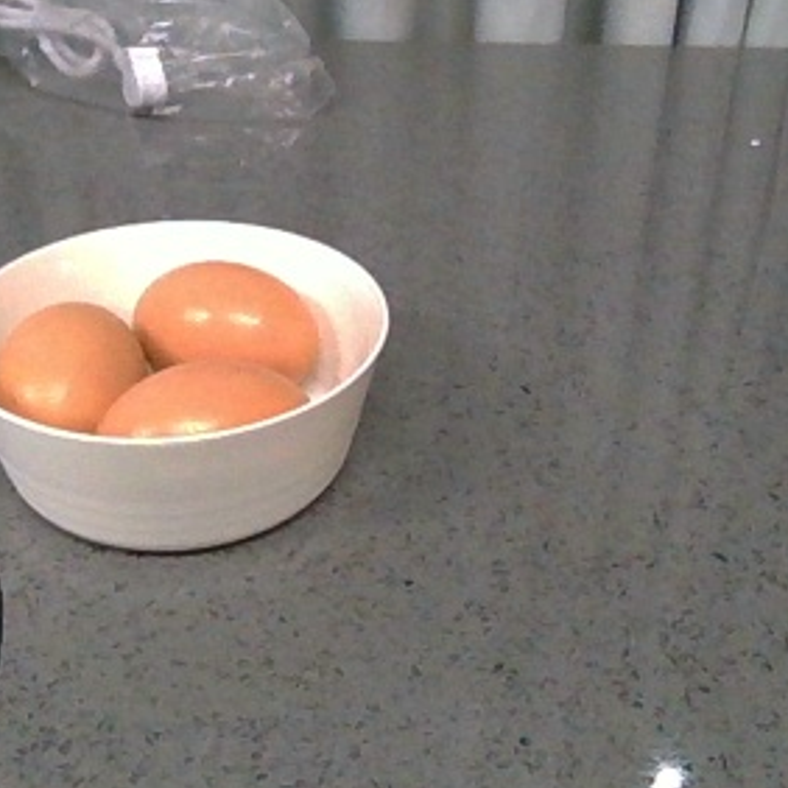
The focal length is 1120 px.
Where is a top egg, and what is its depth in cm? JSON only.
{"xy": [213, 308], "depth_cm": 32.9}
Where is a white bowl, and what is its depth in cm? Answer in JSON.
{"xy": [169, 495], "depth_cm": 27.0}
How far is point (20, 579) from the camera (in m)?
0.284
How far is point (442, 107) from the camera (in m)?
0.604
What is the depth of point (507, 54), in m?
0.690
